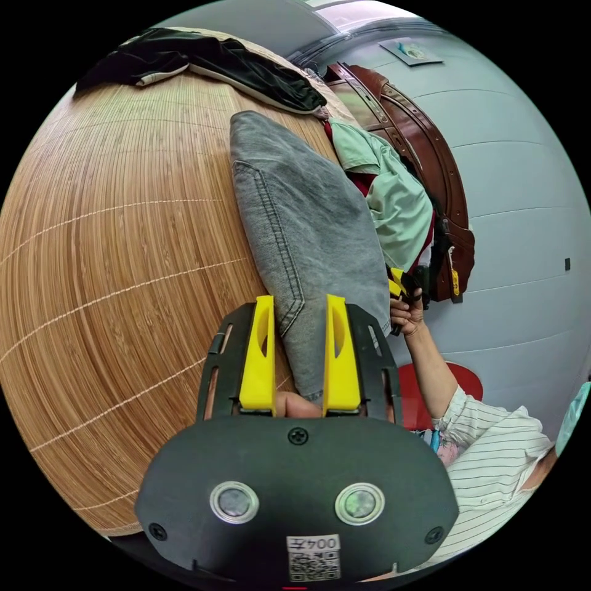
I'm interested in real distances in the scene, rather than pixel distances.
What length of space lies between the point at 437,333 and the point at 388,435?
1.947 m

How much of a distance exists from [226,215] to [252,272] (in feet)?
0.266

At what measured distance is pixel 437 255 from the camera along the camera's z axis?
2.361ft

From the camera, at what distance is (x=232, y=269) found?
0.633 ft

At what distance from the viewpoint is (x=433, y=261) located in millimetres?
754

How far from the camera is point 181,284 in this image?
14.7cm

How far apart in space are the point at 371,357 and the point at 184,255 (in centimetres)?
18.4

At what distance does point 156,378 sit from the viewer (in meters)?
0.115

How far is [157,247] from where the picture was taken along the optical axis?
131 mm

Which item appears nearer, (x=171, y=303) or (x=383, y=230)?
(x=171, y=303)

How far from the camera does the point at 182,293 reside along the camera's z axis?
14.7 cm

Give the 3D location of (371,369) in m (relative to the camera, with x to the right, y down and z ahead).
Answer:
(0.035, 0.032, 0.073)

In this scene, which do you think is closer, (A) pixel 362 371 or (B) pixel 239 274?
(A) pixel 362 371

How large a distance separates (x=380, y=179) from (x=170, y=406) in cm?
73.2

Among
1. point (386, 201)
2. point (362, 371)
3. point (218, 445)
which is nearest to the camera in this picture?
point (218, 445)

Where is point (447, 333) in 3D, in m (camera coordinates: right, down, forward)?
(1.456, 0.314, 1.282)

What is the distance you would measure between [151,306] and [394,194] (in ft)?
2.197

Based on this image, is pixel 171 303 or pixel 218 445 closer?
pixel 218 445

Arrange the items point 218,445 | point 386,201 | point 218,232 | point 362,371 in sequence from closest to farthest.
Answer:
point 218,445 < point 362,371 < point 218,232 < point 386,201

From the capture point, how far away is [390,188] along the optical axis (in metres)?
0.444

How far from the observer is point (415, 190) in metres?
0.494

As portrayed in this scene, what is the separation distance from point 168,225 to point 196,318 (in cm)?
10.1

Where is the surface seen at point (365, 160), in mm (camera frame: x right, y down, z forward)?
(250, -508, 474)
